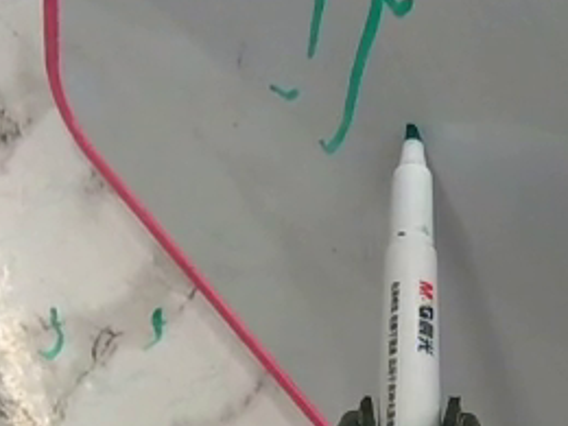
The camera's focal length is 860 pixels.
Question: What's the range from the camera to pixel <317, 237>, in cm? Return JSON.
Answer: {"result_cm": 24.1}

Question: What depth does the camera see pixel <523, 256> at, in cm? Return JSON.
Answer: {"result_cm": 17.8}

Question: Tell me the distance from the viewpoint to pixel <219, 57>. [cm] Return JSON.
Answer: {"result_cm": 23.9}

Question: How much larger is the depth of pixel <149, 226> than that of pixel <365, 79>, in cm? Return JSON.
Answer: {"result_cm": 13.5}

Question: At what distance from the camera does pixel <313, 25> appear, in cm? Return JSON.
Answer: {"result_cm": 20.2}

